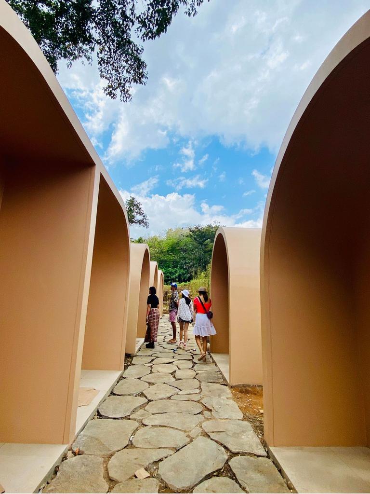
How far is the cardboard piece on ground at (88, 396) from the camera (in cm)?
351.2
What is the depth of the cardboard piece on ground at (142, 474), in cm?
204.9
